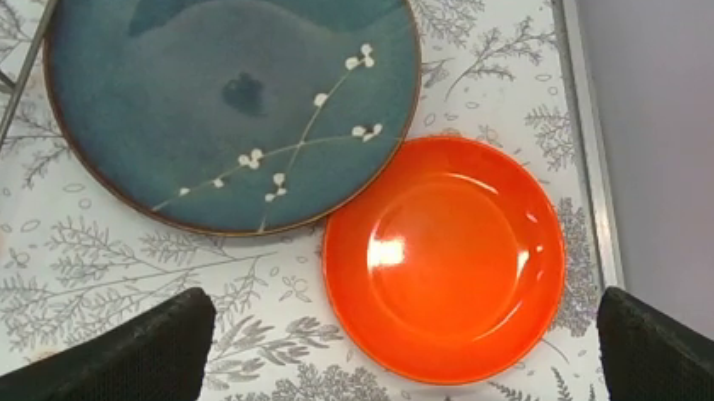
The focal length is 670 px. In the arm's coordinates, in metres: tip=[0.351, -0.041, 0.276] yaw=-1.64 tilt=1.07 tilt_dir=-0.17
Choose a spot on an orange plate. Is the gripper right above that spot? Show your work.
Orange plate: pixel (446, 257)
Going straight down, the gripper lands at: (329, 327)
Error right in the image ~ 0.071 m
Error up in the image ~ 0.043 m
Image right, in the arm's axes = (cos(yaw), sin(yaw)) = (cos(-1.64), sin(-1.64)) = (-0.069, -0.998)
Image up, in the arm's axes = (-sin(yaw), cos(yaw)) = (0.998, -0.069)
Move = error right * image right + error up * image up = 0.071 * (-0.069, -0.998) + 0.043 * (0.998, -0.069) = (0.038, -0.074) m
Goal = tip + move = (0.351, -0.041) + (0.038, -0.074) = (0.389, -0.115) m
Length of the move = sqrt(0.038**2 + (-0.074)**2) = 0.083 m
Lined up (within 0.02 m)? 0.083 >= 0.02, so no
